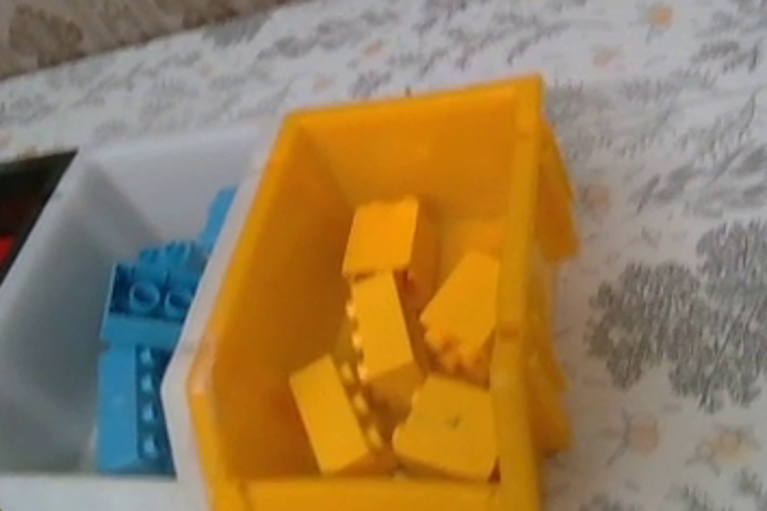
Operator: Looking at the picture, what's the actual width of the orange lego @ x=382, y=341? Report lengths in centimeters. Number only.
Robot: 2.3
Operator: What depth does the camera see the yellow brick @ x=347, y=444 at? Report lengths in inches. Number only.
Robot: 12.2
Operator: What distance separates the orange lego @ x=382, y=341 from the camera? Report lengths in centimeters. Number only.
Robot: 33.8
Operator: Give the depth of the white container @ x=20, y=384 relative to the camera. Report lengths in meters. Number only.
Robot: 0.365
